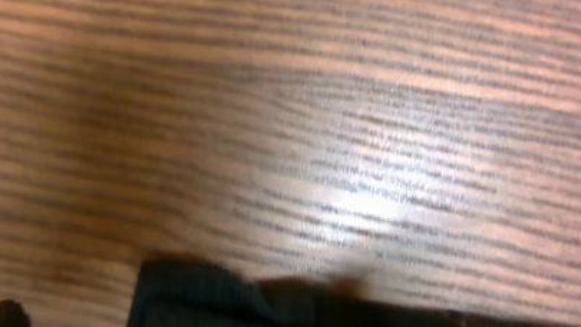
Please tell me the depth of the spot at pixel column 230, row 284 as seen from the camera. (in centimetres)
12.1 cm.
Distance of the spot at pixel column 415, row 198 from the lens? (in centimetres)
12.8 cm.
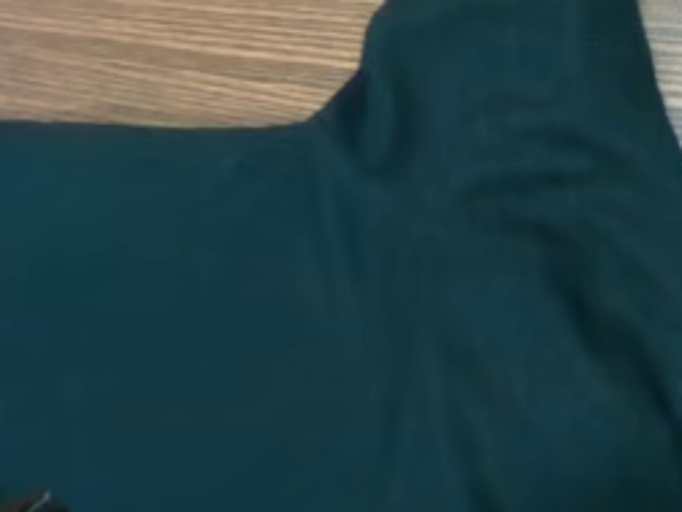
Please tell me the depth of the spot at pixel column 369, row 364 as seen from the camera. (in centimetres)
33.7 cm.
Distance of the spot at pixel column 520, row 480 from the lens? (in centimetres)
30.1 cm.
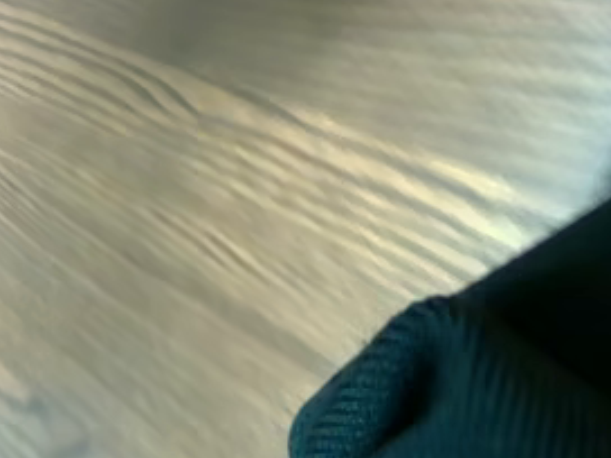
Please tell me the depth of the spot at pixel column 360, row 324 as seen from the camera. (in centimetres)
23.4 cm.
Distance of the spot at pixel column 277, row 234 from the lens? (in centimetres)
25.6 cm.
